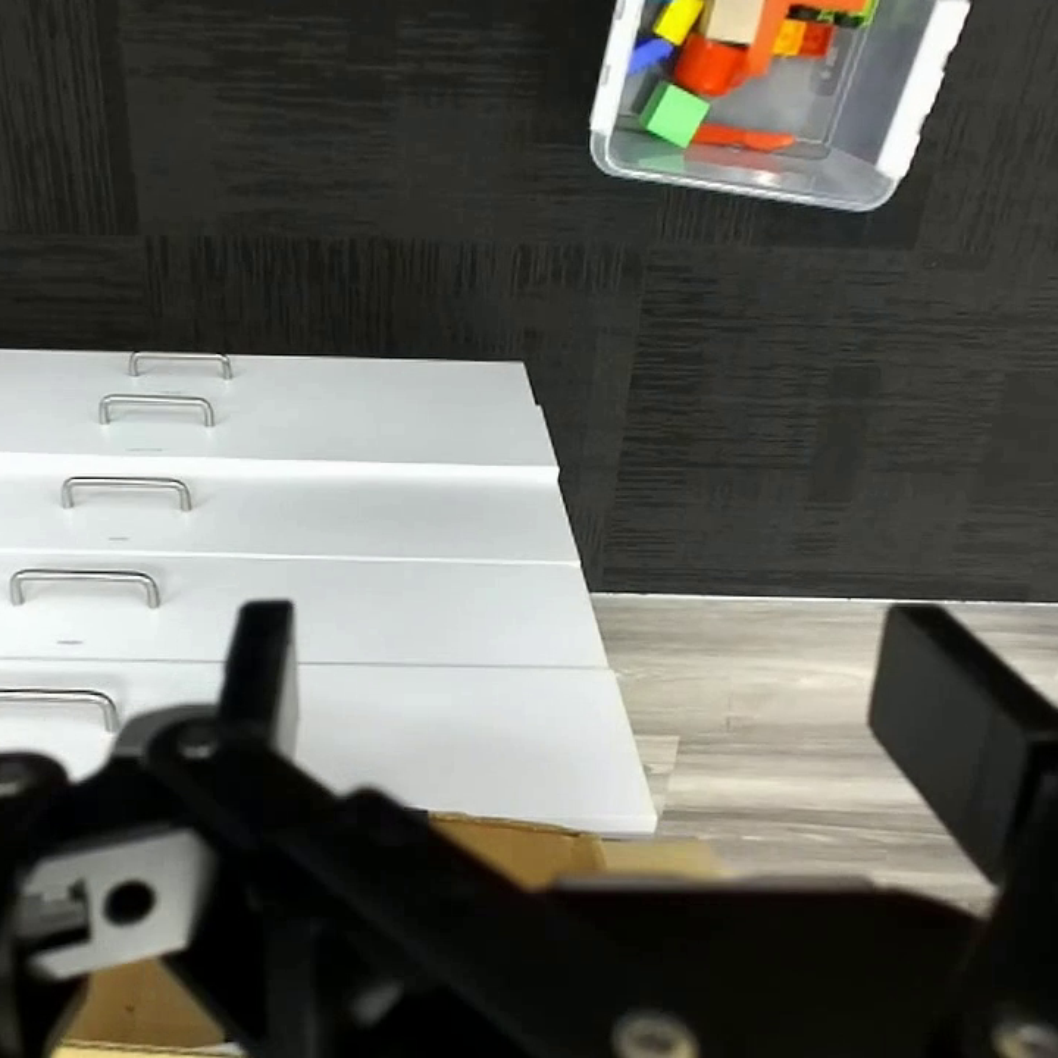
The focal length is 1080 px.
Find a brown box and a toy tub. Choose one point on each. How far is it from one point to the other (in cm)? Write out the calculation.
Brown box: pixel (522, 844), depth ≈ 49.7 cm
Toy tub: pixel (807, 162), depth ≈ 120.6 cm
Offset across the image ≈ 69.1 cm
Depth offset = 120.6 - 49.7 = 70.9 cm
Total distance = √(offset across the image² + depth offset²) = √(69.1² + 70.9²) = 99.0 cm
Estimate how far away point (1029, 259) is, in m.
1.304
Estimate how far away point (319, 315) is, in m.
1.343
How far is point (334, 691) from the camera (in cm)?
72.7
